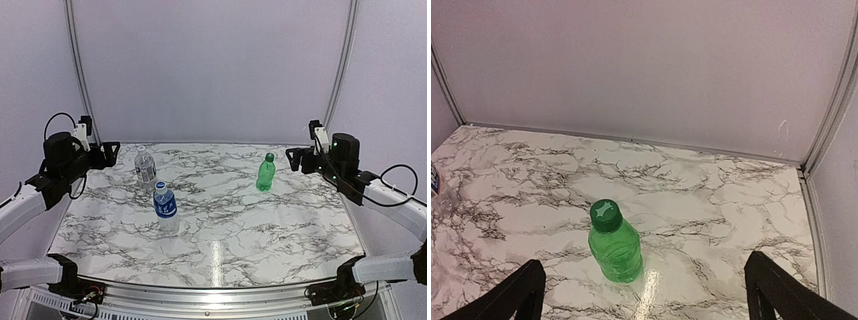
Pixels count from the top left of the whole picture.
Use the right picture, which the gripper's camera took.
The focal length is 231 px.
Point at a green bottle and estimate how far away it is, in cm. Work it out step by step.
Position in the image: (616, 252)
Edges: (592, 253), (635, 229)
Size in pixels = √((635 - 592)² + (253 - 229)²) = 49 px
Real size ≈ 5.5 cm
Depth = focal length · real size / size in pixels = 231 · 5.5 / 49 = 25.9 cm
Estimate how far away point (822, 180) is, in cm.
41.4
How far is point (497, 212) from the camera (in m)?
0.412
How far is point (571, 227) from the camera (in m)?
0.384
